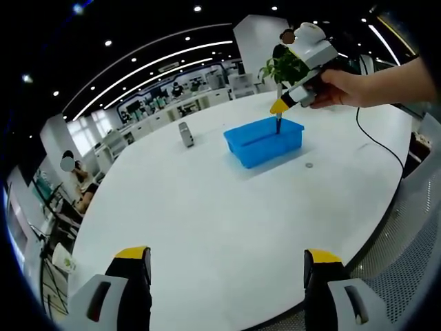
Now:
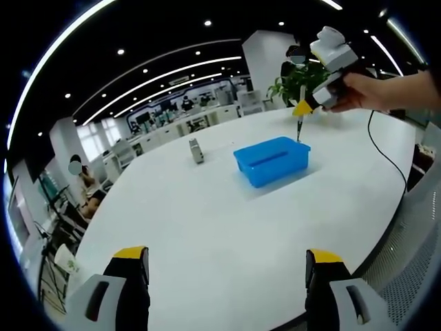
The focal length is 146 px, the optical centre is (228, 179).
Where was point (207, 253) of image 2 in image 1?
[199, 238]
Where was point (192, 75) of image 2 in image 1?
[182, 61]
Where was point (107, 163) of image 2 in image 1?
[99, 155]
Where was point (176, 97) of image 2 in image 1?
[166, 84]
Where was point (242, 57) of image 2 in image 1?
[233, 41]
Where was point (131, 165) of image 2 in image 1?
[122, 154]
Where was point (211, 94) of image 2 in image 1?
[202, 79]
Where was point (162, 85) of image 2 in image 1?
[151, 73]
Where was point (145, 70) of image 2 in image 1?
[133, 59]
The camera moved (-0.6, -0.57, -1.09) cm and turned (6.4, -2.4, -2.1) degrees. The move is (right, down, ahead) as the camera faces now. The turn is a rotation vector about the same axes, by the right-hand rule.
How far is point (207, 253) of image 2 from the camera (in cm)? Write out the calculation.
Same point in image 1: (199, 238)
Lens distortion: too large to triangulate
Depth by eye ≈ 20.7 cm
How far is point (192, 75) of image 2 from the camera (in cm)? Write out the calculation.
Same point in image 1: (182, 61)
Lens distortion: too large to triangulate
Depth by eye ≈ 425.3 cm
